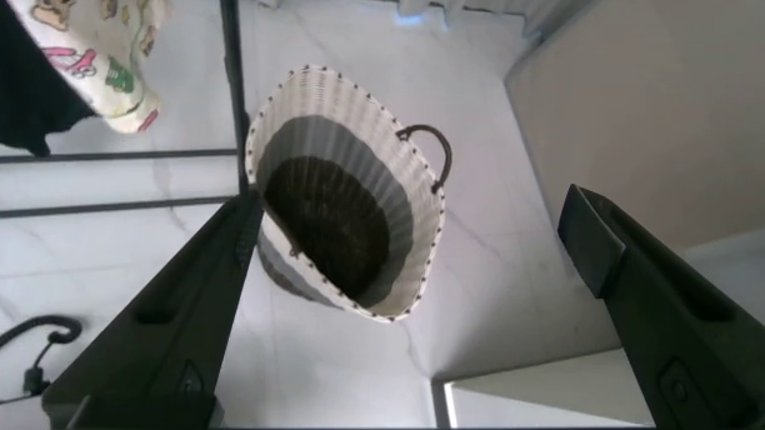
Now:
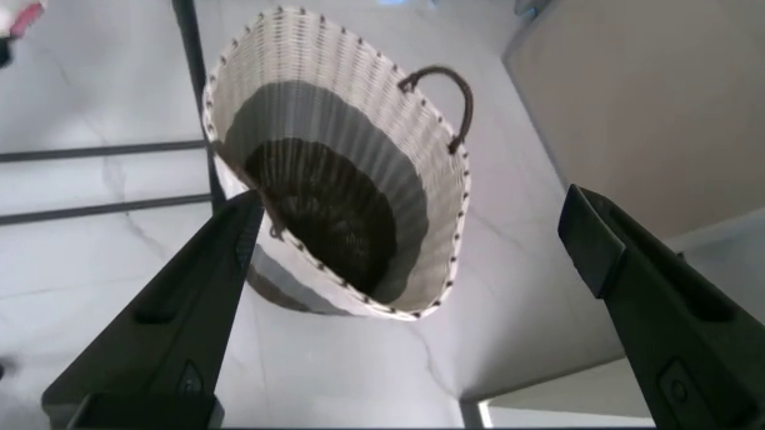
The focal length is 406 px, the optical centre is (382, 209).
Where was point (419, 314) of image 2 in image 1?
[393, 318]
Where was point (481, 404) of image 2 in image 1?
[447, 385]
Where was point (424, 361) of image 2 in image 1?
[405, 346]
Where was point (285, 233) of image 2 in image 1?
[301, 254]
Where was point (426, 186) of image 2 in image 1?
[414, 212]
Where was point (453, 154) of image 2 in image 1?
[434, 193]
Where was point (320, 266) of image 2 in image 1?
[324, 280]
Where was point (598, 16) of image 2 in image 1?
[587, 58]
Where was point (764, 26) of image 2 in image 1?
[714, 95]
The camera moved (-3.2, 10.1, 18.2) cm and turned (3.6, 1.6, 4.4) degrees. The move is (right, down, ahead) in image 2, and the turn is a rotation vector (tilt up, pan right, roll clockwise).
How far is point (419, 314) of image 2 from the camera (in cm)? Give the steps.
Same point in image 1: (393, 318)
Lens distortion: small
With the camera's turn undone = (393, 318) rotated by (-3.6, -1.6, -4.4) degrees = (391, 345)
Shift in y = 345 - 314 = 31 px
Pixels from centre = 345 - 209 = 136 px
Depth = (focal length × move down - pixels from centre × move ahead) / shift = (406 × 10.1 - 136 × 18.2) / 31 = (4100.6 - 2475.2) / 31 = 1625.4 / 31 = 52.4 cm
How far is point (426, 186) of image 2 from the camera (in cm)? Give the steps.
Same point in image 1: (414, 212)
Lens distortion: small
With the camera's turn undone = (414, 212) rotated by (-3.6, -1.6, -4.4) degrees = (404, 235)
Shift in y = 235 - 186 = 49 px
Pixels from centre = 235 - 209 = 26 px
Depth = (focal length × move down - pixels from centre × move ahead) / shift = (406 × 10.1 - 26 × 18.2) / 49 = (4100.6 - 473.2) / 49 = 3627.4 / 49 = 74.0 cm
